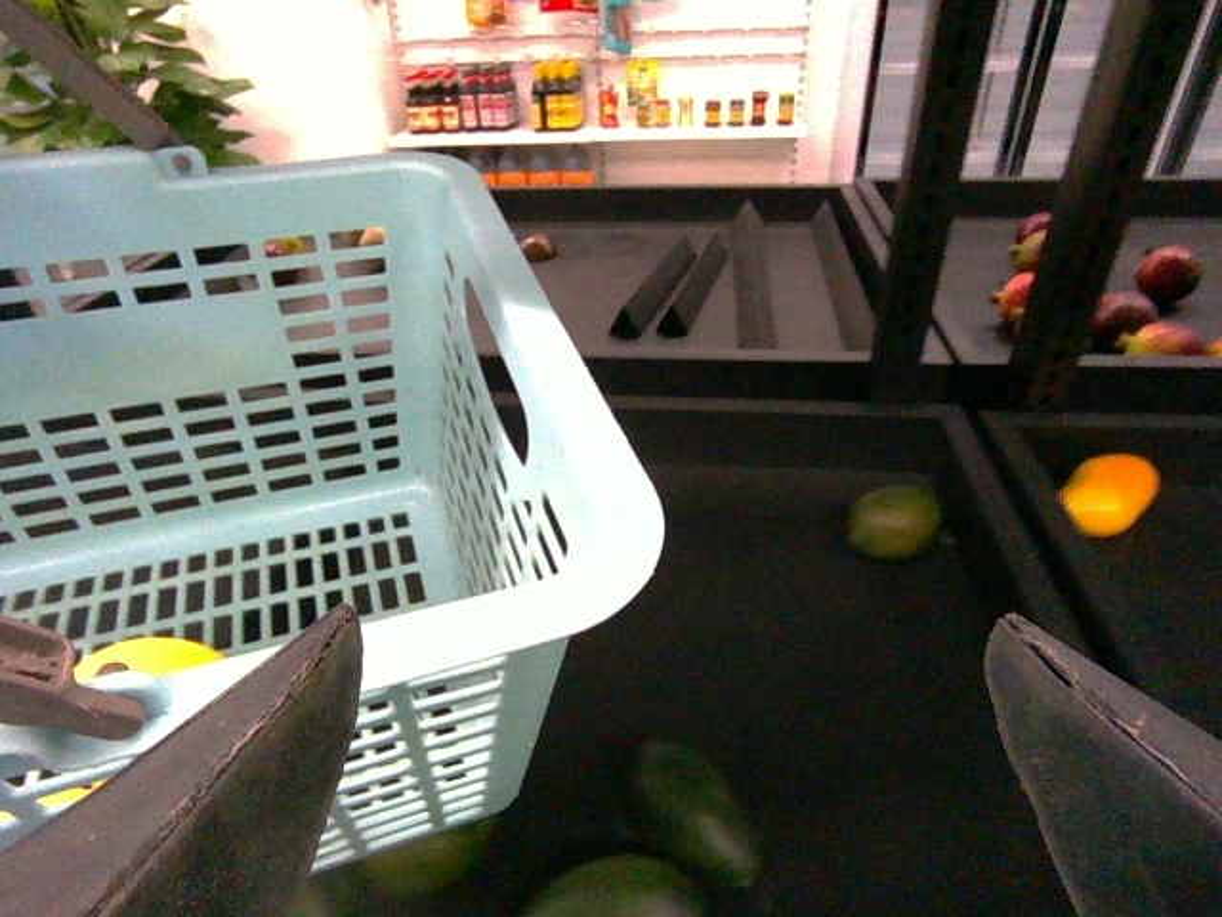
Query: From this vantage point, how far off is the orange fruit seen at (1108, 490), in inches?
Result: 28.7 in from the camera.
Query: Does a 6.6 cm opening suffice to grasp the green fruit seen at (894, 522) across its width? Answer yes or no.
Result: no
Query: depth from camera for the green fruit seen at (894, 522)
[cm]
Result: Estimated at 69.8 cm.
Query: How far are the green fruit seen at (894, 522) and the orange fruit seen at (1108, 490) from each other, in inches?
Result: Straight line: 8.8 in.
